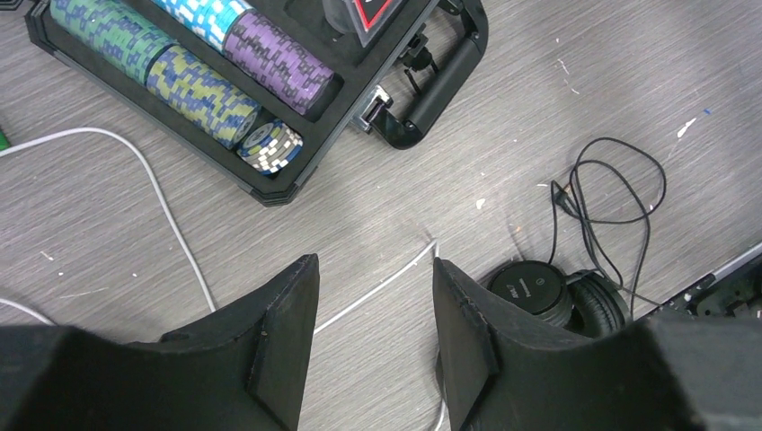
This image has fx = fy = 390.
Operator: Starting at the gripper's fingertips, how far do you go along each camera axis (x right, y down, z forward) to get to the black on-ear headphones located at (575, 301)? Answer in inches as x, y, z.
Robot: (6.7, 2.1, 7.2)
